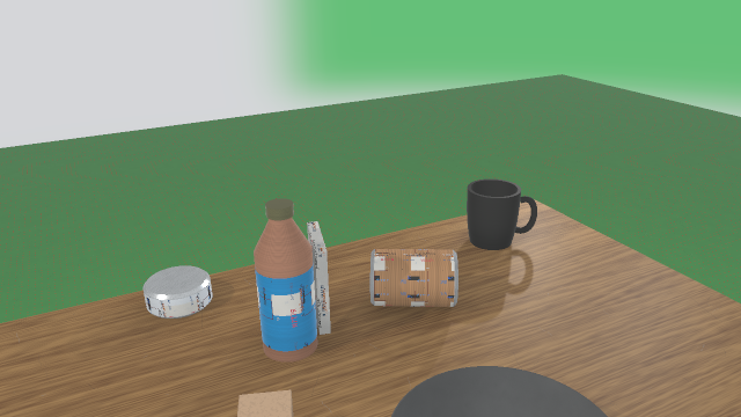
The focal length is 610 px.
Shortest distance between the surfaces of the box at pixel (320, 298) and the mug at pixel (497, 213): 10.4 in
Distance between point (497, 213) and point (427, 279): 8.2 in
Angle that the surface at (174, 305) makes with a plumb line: 1°
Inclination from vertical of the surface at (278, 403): 90°
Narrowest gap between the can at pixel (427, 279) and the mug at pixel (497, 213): 5.0 in
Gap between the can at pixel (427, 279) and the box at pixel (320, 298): 2.2 in
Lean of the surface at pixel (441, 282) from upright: 22°
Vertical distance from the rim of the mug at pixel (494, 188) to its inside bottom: 3.3 in
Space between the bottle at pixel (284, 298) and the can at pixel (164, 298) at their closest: 4.4 in
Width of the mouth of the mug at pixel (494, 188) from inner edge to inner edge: 2.8 in
